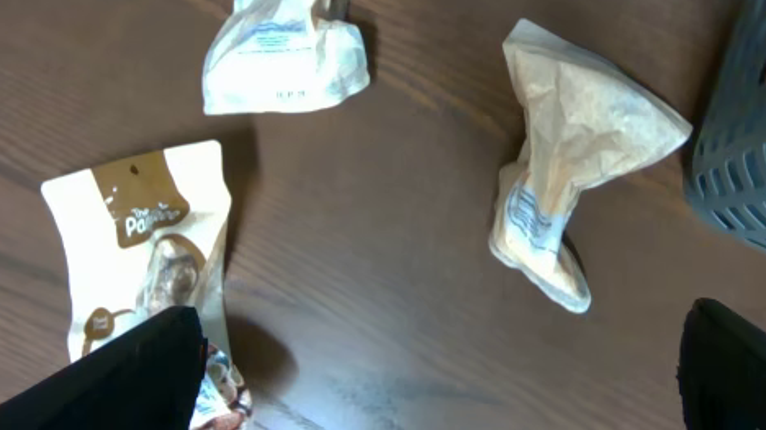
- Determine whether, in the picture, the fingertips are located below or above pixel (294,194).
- Below
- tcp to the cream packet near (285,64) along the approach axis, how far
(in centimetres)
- Approx. 30.3 cm
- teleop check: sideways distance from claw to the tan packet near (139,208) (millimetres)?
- Left: 199 mm
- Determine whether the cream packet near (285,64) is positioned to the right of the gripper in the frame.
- No
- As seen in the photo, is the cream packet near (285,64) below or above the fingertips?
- Above
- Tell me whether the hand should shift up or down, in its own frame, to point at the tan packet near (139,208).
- Down
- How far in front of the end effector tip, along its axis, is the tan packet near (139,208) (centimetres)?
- Approx. 26.2 cm
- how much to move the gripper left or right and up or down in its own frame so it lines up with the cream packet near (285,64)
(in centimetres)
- Left: 8.9 cm; down: 4.2 cm
